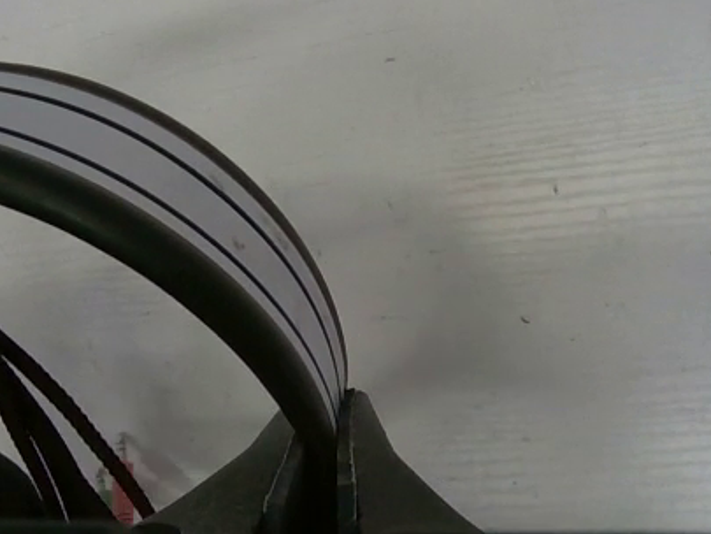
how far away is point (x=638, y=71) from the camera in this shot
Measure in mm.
208 millimetres
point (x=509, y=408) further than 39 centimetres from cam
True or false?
false
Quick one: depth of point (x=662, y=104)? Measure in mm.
206 millimetres
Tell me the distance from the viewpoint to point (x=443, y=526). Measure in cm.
7.7 centimetres
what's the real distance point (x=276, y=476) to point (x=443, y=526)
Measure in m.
0.027 metres
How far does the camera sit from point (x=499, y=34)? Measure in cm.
22.1 centimetres
